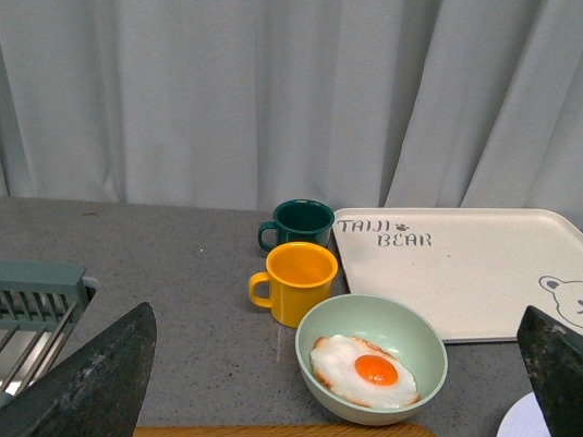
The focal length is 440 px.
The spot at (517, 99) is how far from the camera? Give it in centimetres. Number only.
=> 58.1
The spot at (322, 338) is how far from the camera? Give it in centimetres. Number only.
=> 41.8
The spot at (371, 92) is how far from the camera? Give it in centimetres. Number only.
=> 58.6
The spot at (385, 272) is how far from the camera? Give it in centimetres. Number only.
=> 56.3
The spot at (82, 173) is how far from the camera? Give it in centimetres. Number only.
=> 66.2
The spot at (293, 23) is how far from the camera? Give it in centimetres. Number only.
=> 55.0
